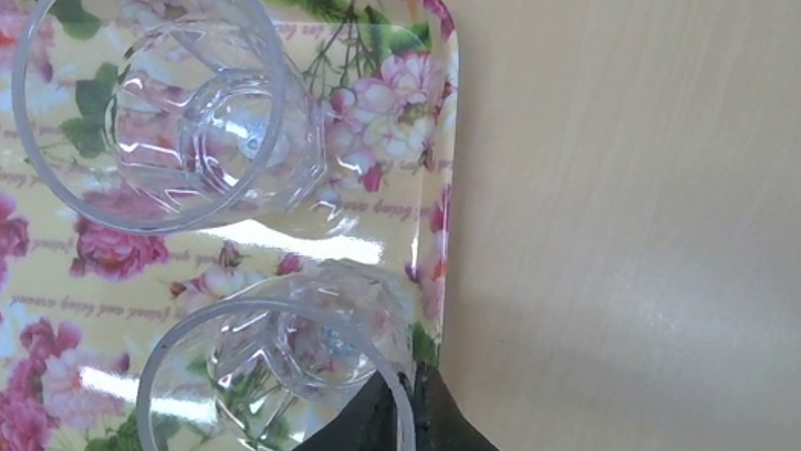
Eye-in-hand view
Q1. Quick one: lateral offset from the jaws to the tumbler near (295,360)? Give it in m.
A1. Left by 0.040 m

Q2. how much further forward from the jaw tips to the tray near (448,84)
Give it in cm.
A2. 8.9 cm

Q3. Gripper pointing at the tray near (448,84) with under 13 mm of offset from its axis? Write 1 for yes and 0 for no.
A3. 0

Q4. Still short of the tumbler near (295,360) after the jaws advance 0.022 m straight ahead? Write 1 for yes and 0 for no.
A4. 1

